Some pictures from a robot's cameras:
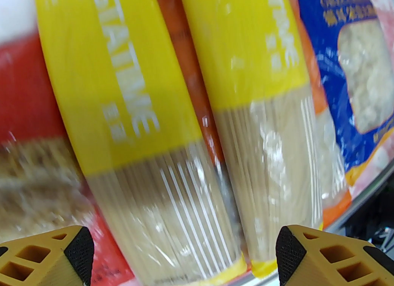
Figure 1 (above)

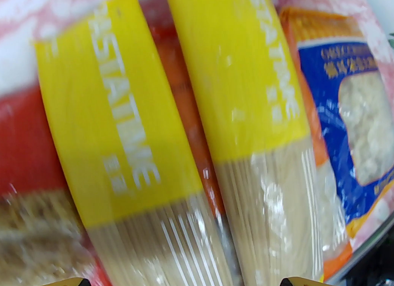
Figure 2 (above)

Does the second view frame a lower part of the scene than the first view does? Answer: no
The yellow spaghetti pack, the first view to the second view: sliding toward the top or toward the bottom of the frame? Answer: toward the bottom
